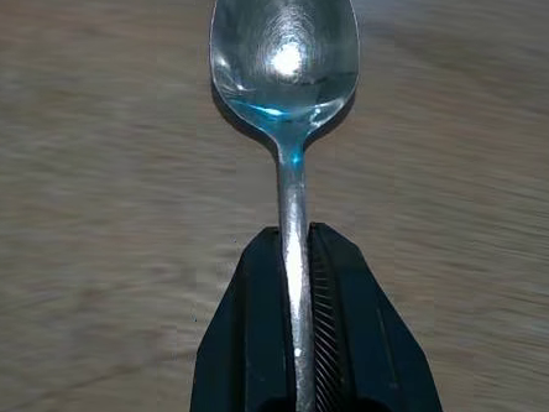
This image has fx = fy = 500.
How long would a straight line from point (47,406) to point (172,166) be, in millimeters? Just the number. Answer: 59
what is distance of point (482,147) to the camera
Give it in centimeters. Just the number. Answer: 13.4
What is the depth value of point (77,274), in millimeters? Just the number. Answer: 108
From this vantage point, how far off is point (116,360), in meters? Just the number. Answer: 0.100
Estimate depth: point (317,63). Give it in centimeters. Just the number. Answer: 11.9
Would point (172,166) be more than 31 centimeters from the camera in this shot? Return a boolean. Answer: False
